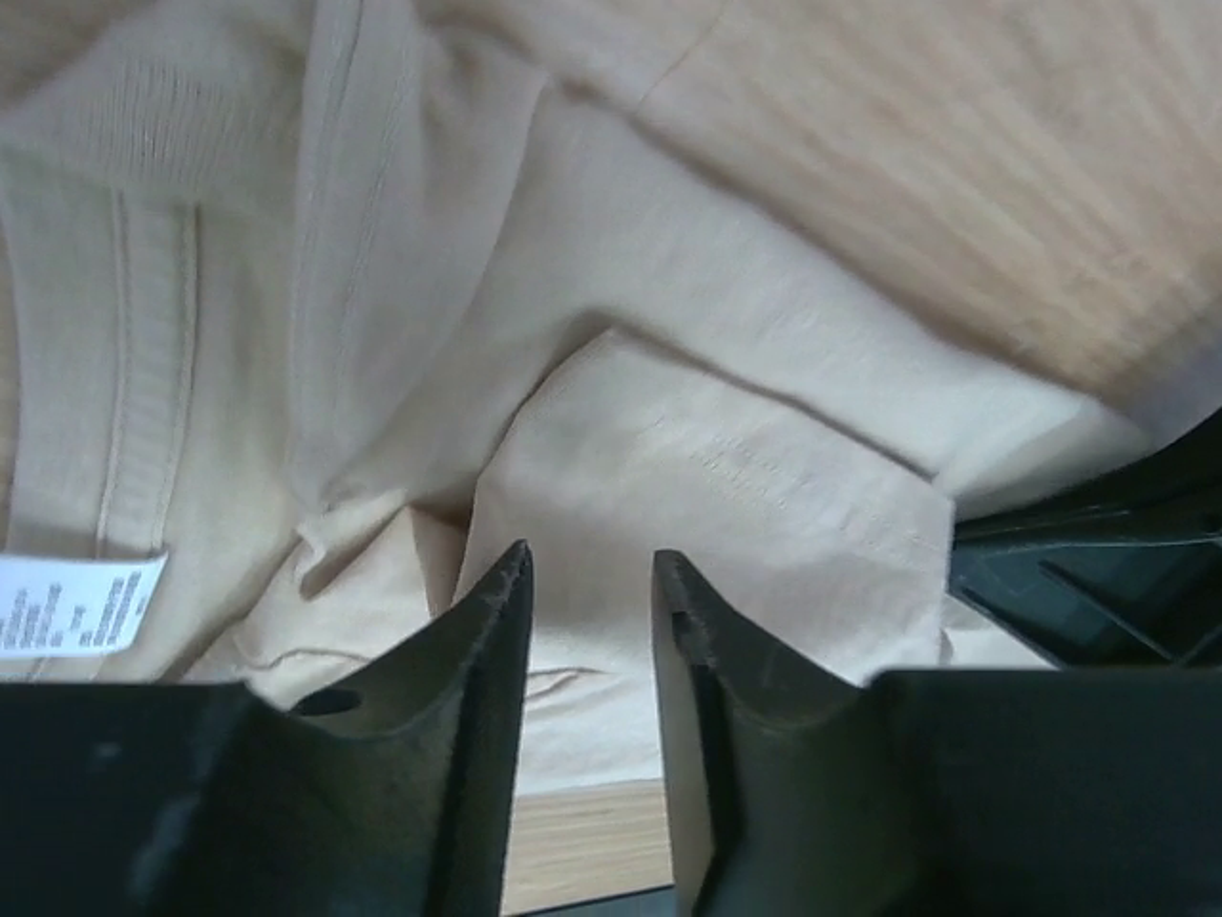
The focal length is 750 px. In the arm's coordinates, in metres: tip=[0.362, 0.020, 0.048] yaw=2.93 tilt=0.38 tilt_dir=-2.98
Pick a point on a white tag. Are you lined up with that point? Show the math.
White tag: at (62, 606)
Where the gripper would land: (570, 501)
Error right in the picture ≈ -0.100 m
Error up in the picture ≈ -0.004 m
Picture right, in the arm's axes = (cos(yaw), sin(yaw)) = (cos(2.93), sin(2.93)) = (-0.978, 0.210)
Picture up, in the arm's axes = (-sin(yaw), cos(yaw)) = (-0.210, -0.978)
Move = error right × picture right + error up × picture up = -0.100 × (-0.978, 0.210) + (-0.004) × (-0.210, -0.978) = (0.099, -0.017) m
New position = tip + move = (0.362, 0.020) + (0.099, -0.017) = (0.461, 0.003) m
Length of the move = √(0.099² + (-0.017)²) = 0.100 m
Lined up (within 0.02 m)? 0.100 ≥ 0.02, so no
